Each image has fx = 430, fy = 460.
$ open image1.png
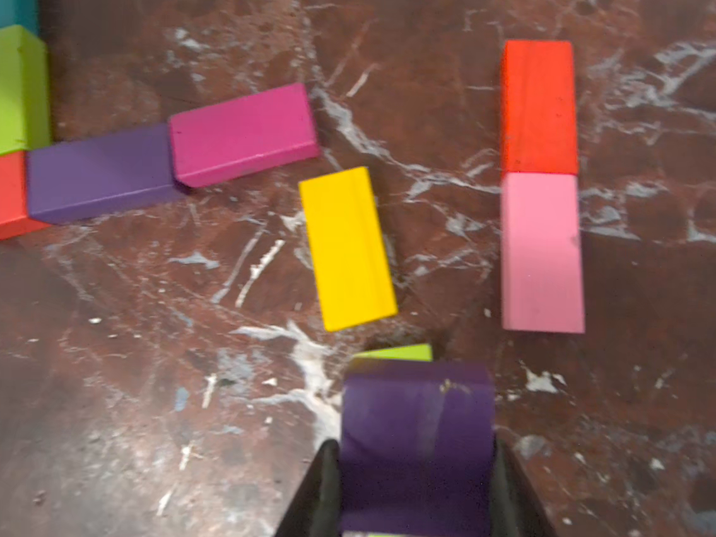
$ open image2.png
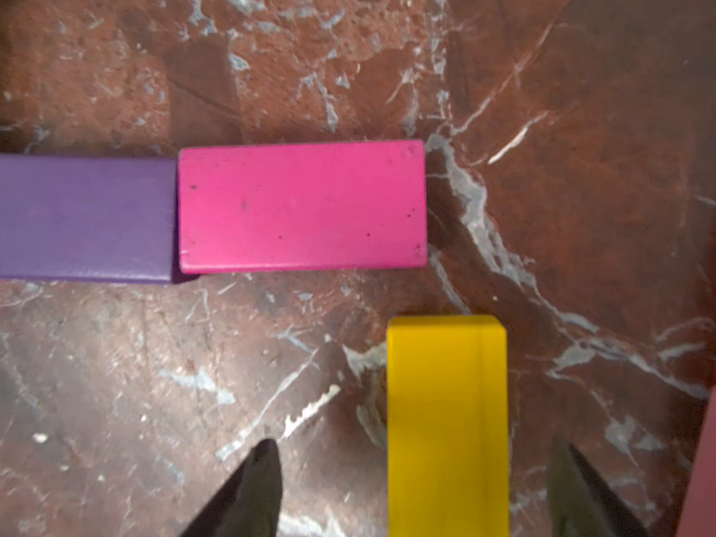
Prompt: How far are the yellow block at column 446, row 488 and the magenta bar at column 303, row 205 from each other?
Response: 0.072m

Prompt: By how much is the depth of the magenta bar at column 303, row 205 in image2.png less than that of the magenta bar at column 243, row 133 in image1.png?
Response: 0.081m

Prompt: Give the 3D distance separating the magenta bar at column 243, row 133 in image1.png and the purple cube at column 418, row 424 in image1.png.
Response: 0.143m

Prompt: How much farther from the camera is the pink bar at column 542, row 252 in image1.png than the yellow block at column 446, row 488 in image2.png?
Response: 0.069m

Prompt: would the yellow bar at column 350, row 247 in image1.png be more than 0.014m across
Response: yes

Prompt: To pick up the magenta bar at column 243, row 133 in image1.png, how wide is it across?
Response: 0.031m

